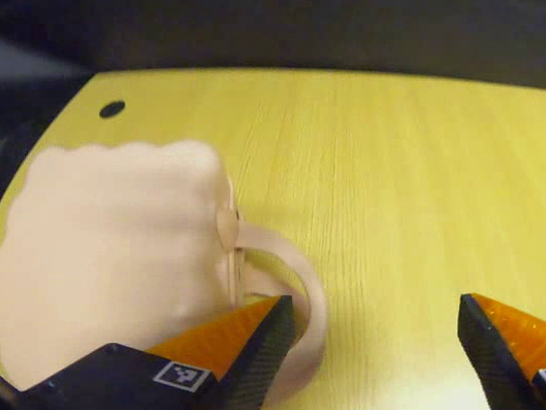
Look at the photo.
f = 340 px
For this photo, is the surface at [200, 342] or the surface at [178, 52] closer to the camera? Reply in plain English.
=> It looks like the surface at [200, 342] is nearer.
Depth estimate for the yellow table located at [419, 189], please. Reply in plain English.
=> Close to 429 millimeters.
Say how far the surface at [452, 13] is from the yellow table located at [419, 189]. Reply in plain English.
=> It comes to 325 millimeters.
Is the surface at [230, 158] nearer to the camera than the surface at [313, 227], or the other way round? Reply in plain English.
=> Closer: the surface at [313, 227]
Say whether the surface at [452, 13] sits closer to the lens than the surface at [367, 77] does. Yes or no?
=> yes
